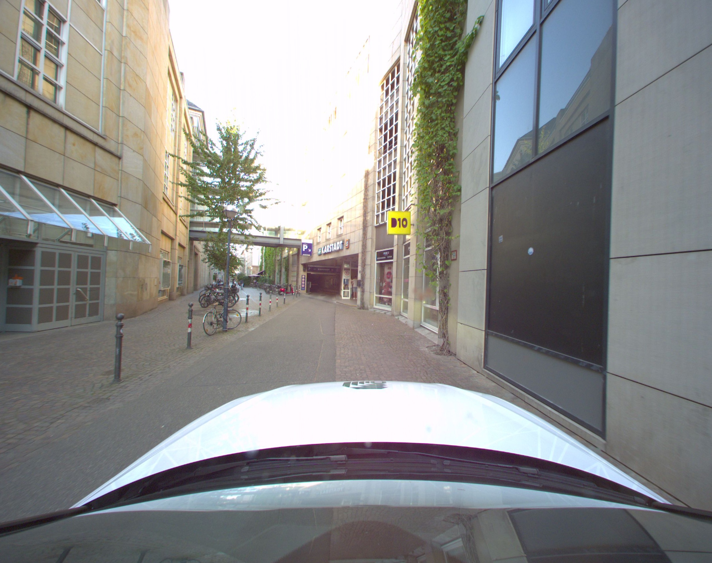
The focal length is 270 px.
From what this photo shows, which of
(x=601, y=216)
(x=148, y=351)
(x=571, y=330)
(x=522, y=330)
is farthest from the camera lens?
(x=148, y=351)

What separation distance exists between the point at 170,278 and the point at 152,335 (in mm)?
10890

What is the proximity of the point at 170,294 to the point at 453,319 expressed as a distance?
58.5 feet

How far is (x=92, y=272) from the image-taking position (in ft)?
28.0

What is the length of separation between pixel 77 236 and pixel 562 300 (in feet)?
32.2

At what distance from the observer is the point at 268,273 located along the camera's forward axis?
156 ft

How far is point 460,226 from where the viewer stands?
5.38 m

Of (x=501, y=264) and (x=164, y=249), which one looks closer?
(x=501, y=264)

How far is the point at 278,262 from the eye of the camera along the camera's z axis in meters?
42.8

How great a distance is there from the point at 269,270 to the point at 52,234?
42.5 meters

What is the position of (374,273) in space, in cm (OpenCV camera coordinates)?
(75, -37, 1490)

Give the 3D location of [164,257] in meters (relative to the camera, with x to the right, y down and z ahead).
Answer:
(-11.62, -1.33, 15.78)

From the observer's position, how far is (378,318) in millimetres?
11442

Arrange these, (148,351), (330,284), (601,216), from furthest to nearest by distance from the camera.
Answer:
(330,284) > (148,351) > (601,216)

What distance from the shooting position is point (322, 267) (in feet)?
95.5

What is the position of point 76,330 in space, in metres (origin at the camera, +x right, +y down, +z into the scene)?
(-7.92, 1.39, 7.41)

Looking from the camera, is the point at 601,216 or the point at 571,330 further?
the point at 571,330

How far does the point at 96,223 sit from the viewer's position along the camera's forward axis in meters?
7.46

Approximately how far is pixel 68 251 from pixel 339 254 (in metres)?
13.1

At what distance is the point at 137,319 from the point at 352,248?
36.2ft

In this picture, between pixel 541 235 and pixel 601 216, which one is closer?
pixel 601 216

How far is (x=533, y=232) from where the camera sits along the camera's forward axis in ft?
11.2

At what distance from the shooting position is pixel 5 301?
687 cm
